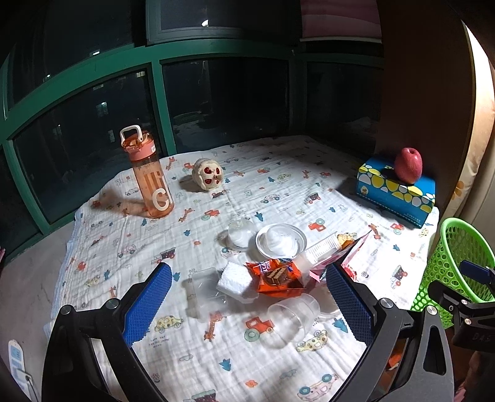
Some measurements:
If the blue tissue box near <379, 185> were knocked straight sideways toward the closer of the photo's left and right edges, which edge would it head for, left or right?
right
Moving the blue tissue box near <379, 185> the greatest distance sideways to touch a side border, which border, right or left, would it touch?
left
